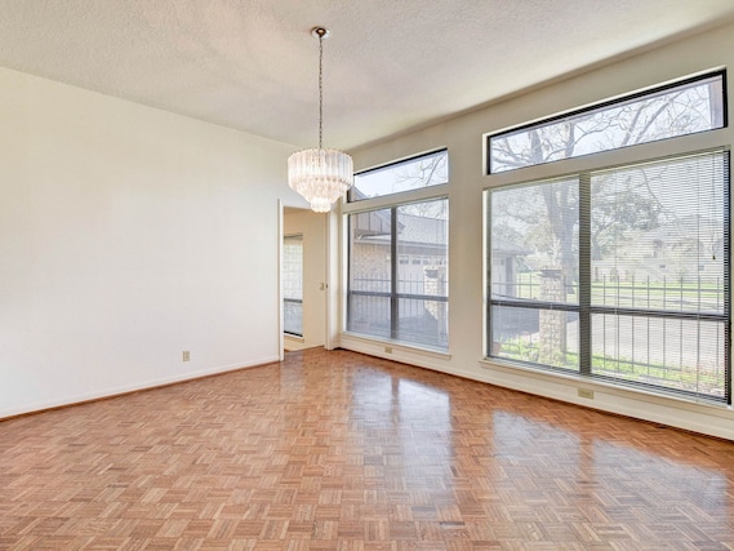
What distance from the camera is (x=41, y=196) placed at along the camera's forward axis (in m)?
3.36

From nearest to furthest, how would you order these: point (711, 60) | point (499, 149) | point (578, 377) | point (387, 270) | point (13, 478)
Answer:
1. point (13, 478)
2. point (711, 60)
3. point (578, 377)
4. point (499, 149)
5. point (387, 270)

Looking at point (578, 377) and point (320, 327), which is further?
point (320, 327)

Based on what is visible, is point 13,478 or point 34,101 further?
point 34,101

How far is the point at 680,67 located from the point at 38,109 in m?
5.61

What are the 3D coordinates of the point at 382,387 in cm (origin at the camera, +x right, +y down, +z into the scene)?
(17, 127, 417)

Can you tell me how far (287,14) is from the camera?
2580 millimetres

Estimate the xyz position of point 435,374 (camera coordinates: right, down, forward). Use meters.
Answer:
(0.85, 1.25, 4.69)

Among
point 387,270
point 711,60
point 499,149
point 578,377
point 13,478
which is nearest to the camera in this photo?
point 13,478

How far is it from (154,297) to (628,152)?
195 inches

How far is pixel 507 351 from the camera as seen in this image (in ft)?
13.9

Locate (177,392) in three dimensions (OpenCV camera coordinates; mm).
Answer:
(-2073, 1279, 3928)

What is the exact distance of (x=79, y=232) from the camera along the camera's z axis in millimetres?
3565

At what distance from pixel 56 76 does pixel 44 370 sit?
2.78m

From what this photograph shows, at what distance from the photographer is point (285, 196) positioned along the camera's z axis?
5.32 metres

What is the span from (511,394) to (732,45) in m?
3.39

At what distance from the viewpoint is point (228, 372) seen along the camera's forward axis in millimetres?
4694

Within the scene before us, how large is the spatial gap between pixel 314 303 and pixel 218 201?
2465mm

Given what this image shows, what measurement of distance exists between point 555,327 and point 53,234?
16.6 ft

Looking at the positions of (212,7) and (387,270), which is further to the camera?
(387,270)

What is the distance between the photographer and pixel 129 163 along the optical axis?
3883 millimetres

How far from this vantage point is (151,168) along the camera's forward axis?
4.04 meters

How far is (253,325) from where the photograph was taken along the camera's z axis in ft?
16.4
